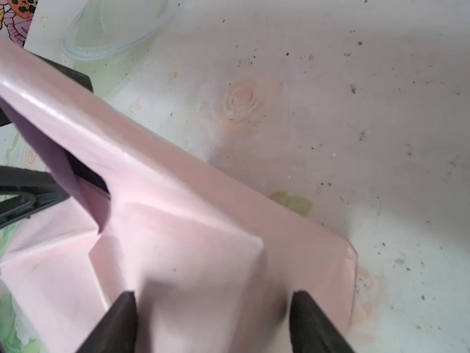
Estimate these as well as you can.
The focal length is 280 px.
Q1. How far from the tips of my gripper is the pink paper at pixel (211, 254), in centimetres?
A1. 2.4 cm

